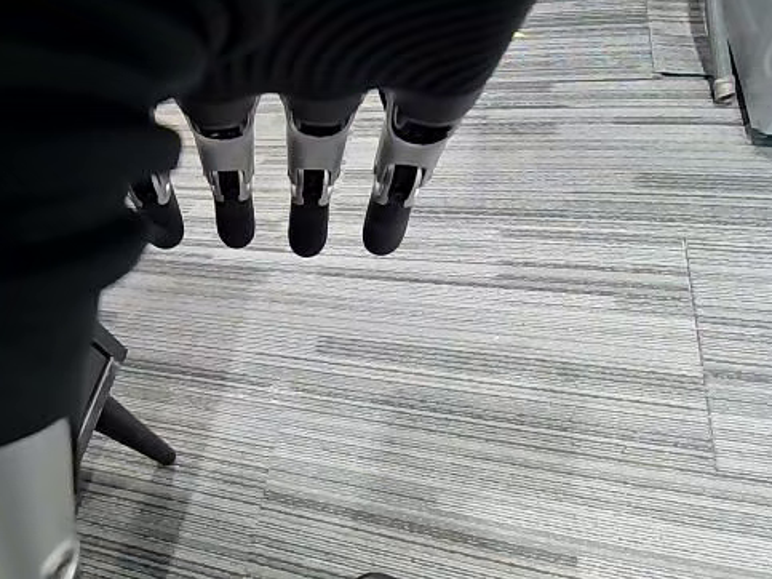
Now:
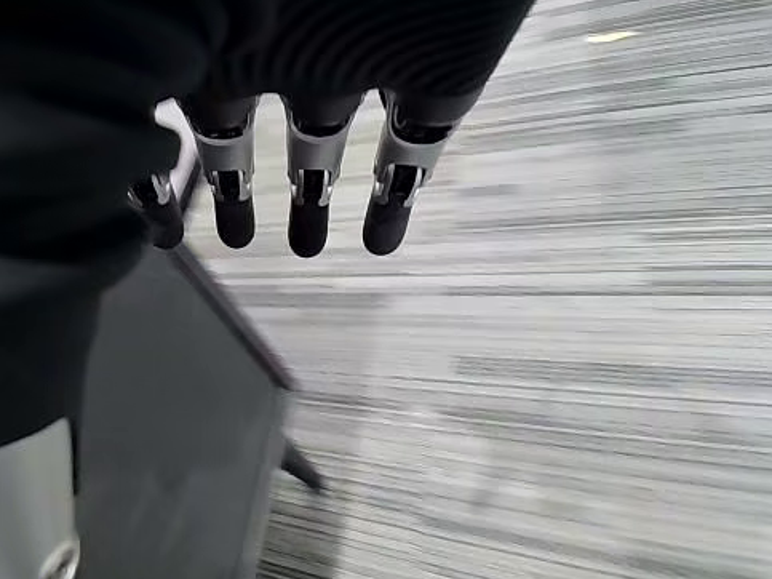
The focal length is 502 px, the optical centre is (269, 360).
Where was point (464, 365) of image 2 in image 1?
[325, 344]
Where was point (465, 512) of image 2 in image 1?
[304, 486]
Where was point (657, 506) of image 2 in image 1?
[476, 485]
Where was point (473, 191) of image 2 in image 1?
[357, 174]
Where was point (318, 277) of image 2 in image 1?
[198, 246]
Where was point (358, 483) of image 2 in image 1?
[207, 458]
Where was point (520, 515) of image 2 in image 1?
[353, 491]
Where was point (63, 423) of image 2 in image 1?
on the gripper
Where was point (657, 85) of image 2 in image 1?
[541, 88]
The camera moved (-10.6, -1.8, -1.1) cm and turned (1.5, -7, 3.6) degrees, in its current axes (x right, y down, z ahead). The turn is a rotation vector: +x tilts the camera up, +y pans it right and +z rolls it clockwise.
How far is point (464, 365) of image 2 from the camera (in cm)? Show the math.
Same point in image 1: (325, 344)
Lens distortion: small
Corrected for the turn = (325, 344) rotated by (-1.5, 7, -3.6) degrees = (387, 351)
Shift in x = 387 - 464 = -77 px
Pixels from centre = 387 - 269 = 118 px
Depth = (focal length * move right - pixels from centre * move ahead) / shift = (502 * (-10.6) - 118 * (-1.1)) / (-77) = (-5321.2 - (-129.8)) / (-77) = -5191.4 / (-77) = 67.4 cm
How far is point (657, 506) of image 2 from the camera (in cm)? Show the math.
Same point in image 1: (476, 485)
Lens distortion: small
Corrected for the turn = (476, 485) rotated by (-1.5, 7, -3.6) degrees = (562, 491)
Shift in x = 562 - 657 = -95 px
Pixels from centre = 562 - 269 = 293 px
Depth = (focal length * move right - pixels from centre * move ahead) / shift = (502 * (-10.6) - 293 * (-1.1)) / (-95) = (-5321.2 - (-322.3)) / (-95) = -4998.9 / (-95) = 52.6 cm
